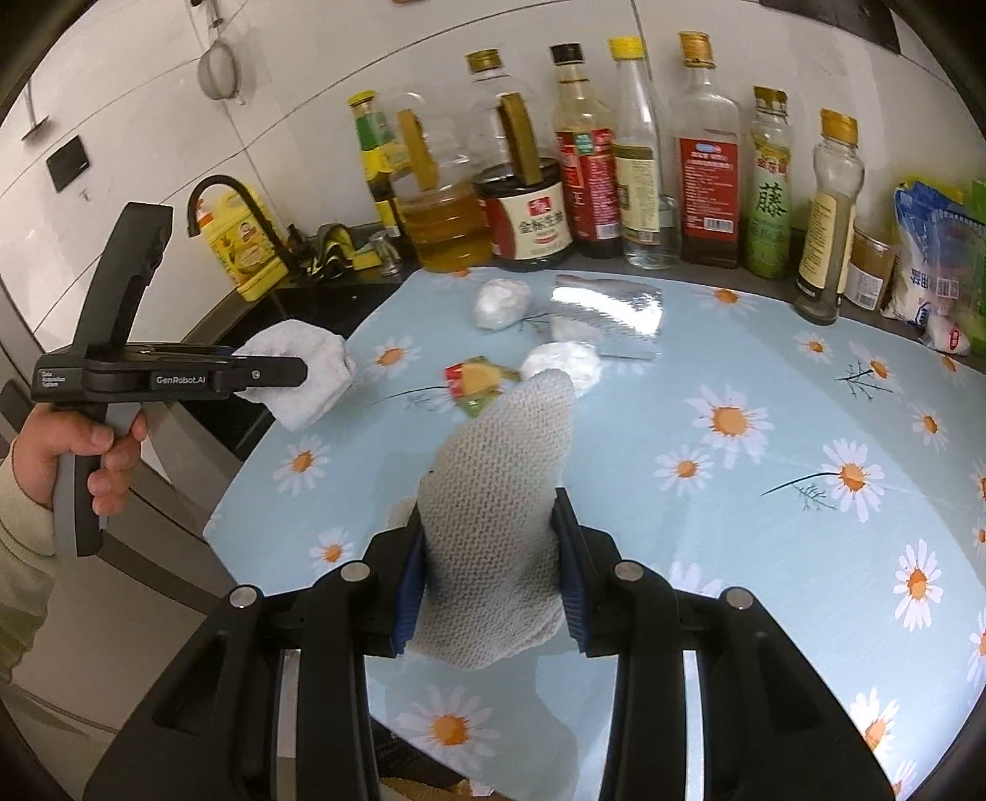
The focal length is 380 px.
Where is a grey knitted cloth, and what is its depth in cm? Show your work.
Location: (491, 602)
Edge pixels: (421, 514), (549, 521)
Span in the image = sqrt((549 - 421)**2 + (521 - 514)**2) = 128 px
True span ~ 3.4 cm
Distance from the camera = focal length * true span / span in the image = 380 * 3.4 / 128 = 10.1 cm
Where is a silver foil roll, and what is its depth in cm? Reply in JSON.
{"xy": [617, 315], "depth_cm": 24.9}
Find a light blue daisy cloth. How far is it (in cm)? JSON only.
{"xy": [727, 488], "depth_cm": 19.1}
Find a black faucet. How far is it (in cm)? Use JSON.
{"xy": [203, 185], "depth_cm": 39.1}
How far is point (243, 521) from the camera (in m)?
0.27
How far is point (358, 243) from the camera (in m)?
0.56
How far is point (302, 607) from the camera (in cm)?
6.6
